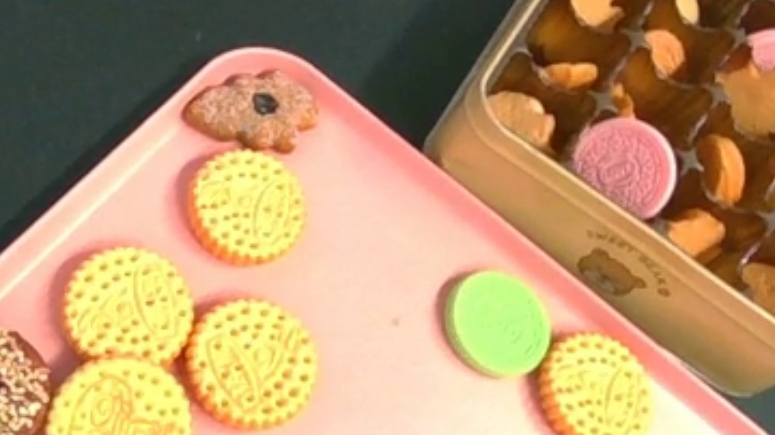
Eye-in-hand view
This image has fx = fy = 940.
Q: If a list named the gold tin at pixel (677, 291) as the bulky one and the brown flower-shaped cookie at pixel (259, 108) as the compact one, would the list contain an error?
[a] no [b] yes
A: [a] no
Q: Suppose a drawer is sized exactly for the brown flower-shaped cookie. Could the gold tin at pixel (677, 291) go in it?
[a] no [b] yes
A: [a] no
